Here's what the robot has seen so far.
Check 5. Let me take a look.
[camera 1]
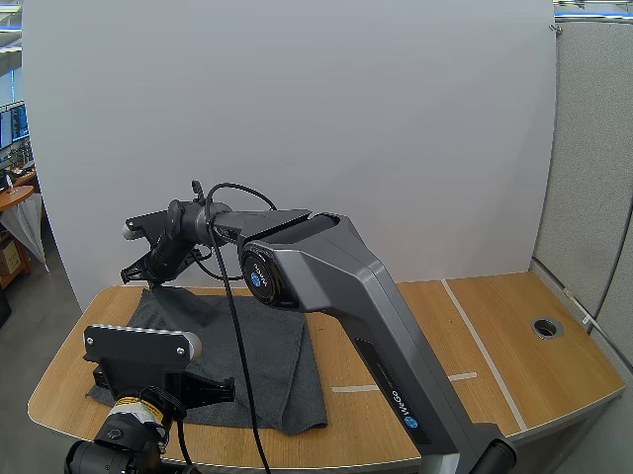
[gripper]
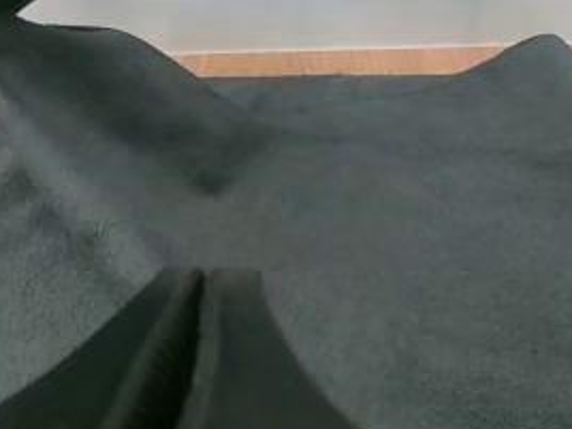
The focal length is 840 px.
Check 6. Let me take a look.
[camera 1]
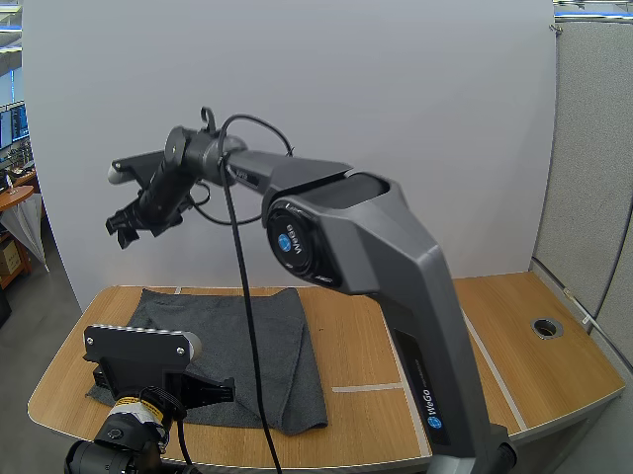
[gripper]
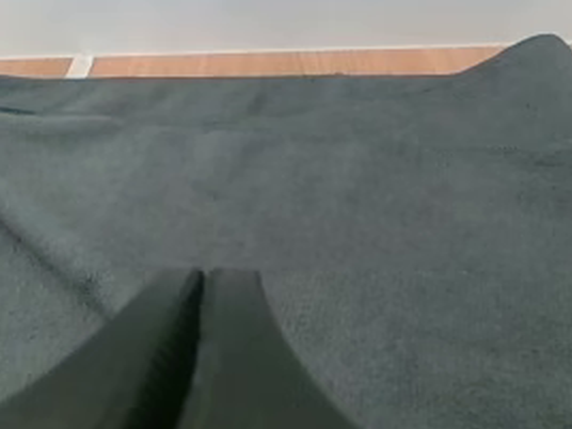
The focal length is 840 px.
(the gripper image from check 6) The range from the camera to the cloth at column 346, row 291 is 0.323 m.
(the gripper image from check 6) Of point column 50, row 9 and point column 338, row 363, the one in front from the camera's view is point column 338, row 363.
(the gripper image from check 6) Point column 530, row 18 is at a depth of 0.474 m.
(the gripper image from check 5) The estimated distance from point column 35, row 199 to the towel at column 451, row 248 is 0.184 m.
